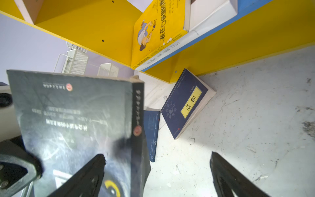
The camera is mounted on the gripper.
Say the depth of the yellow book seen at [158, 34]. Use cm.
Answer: roughly 24.0 cm
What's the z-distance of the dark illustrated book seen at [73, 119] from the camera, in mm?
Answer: roughly 103 mm
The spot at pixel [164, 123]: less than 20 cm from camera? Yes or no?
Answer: no
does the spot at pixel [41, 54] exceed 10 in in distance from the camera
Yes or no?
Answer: yes
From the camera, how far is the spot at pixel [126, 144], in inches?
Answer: roughly 3.6 in
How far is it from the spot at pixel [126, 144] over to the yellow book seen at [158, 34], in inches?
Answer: roughly 8.7 in
